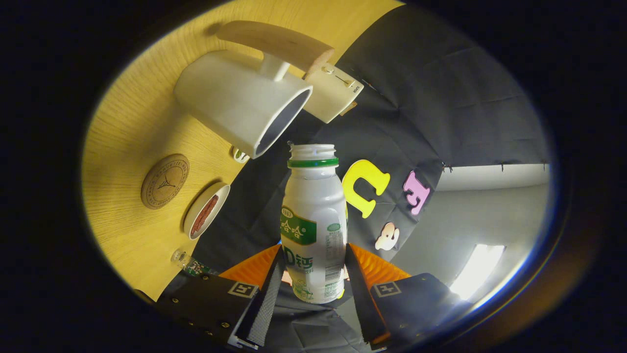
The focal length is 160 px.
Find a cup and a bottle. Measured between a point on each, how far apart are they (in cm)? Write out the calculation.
Cup: pixel (240, 100), depth ≈ 7.9 cm
Bottle: pixel (313, 220), depth ≈ 10.2 cm
Difference across the image ≈ 9.8 cm
Depth difference = 10.2 - 7.9 = 2.3 cm
Distance = sqrt(difference across the image^2 + depth difference^2) = sqrt(9.8^2 + 2.3^2) = 10.1 cm
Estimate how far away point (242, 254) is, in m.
0.73
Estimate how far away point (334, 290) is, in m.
0.12
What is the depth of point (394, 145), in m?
1.06
